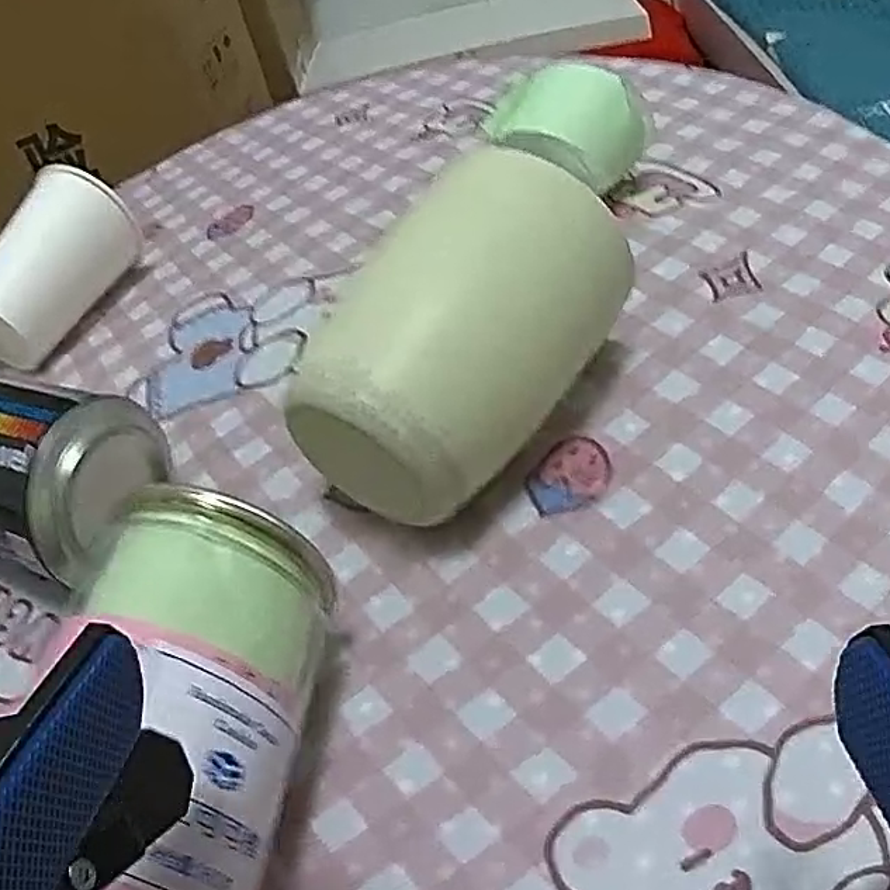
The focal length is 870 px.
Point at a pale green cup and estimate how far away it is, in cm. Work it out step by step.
Pixel: (571, 114)
Opposite edges: (511, 87), (643, 150)
Size in pixels = sqrt((643 - 511)**2 + (150 - 87)**2) = 146 px
Real size ~ 6.4 cm
Distance = focal length * real size / size in pixels = 870 * 6.4 / 146 = 38.1 cm
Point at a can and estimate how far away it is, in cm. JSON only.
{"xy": [33, 470], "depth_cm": 23.4}
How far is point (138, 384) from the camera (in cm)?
36.3
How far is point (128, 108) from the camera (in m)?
1.035
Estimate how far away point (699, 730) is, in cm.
19.9
